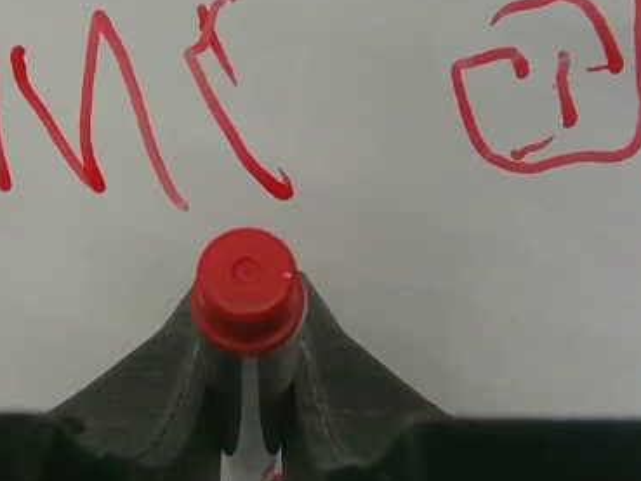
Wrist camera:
Q: Camera distance of pixel column 32, row 275? [centimeters] Reply in plain English.
A: The range from the camera to pixel column 32, row 275 is 16.2 centimetres.
Q: Camera distance of pixel column 167, row 44? [centimeters] Reply in plain English.
A: The range from the camera to pixel column 167, row 44 is 13.9 centimetres.
Q: Camera distance of pixel column 68, row 363? [centimeters] Reply in plain English.
A: The range from the camera to pixel column 68, row 363 is 17.4 centimetres.
Q: Camera distance of pixel column 72, row 311? [centimeters] Reply in plain English.
A: The range from the camera to pixel column 72, row 311 is 16.7 centimetres.
Q: Camera distance of pixel column 317, row 309? [centimeters] Reply in plain English.
A: The range from the camera to pixel column 317, row 309 is 12.1 centimetres.
Q: Camera distance of pixel column 563, row 54? [centimeters] Reply in plain English.
A: The range from the camera to pixel column 563, row 54 is 13.7 centimetres.
Q: Q: distance between pixel column 68, row 363 and pixel column 167, row 44? [centimeters] Reply in plain English.
A: A string stretched from pixel column 68, row 363 to pixel column 167, row 44 would measure 8.0 centimetres.
Q: Need depth of pixel column 619, row 368 from the camera. [centimeters] Reply in plain English.
A: From where the picture was taken, pixel column 619, row 368 is about 16.5 centimetres away.
